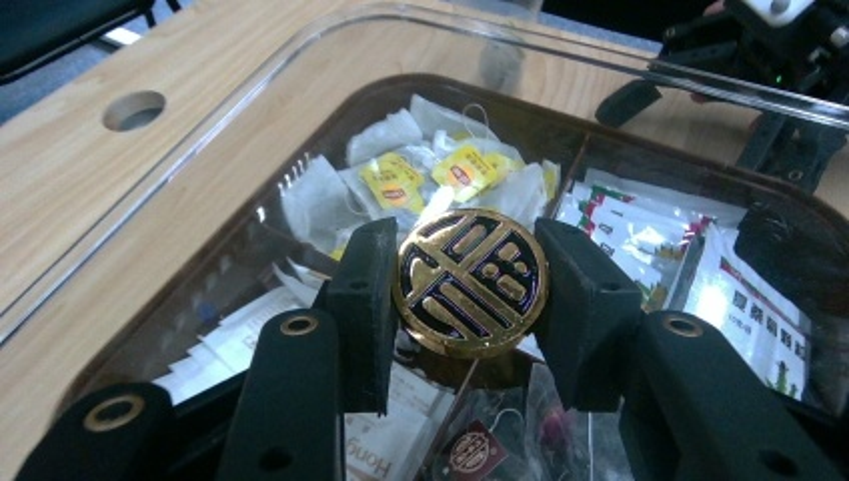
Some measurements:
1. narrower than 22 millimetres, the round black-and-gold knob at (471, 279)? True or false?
false
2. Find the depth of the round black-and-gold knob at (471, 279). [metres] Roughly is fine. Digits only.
0.10
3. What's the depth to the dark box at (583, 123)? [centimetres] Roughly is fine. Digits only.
23
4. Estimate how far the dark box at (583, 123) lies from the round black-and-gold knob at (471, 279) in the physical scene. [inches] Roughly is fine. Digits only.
7
